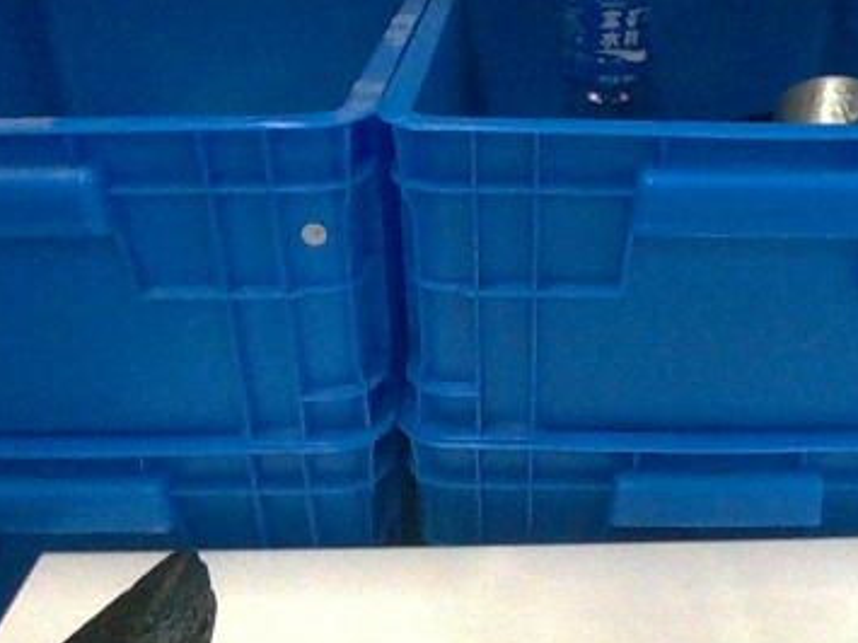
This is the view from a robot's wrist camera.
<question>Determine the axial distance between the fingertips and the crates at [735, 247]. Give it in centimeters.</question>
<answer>32.0</answer>
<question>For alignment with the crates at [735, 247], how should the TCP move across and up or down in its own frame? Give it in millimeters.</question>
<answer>79 to the right, 102 down</answer>
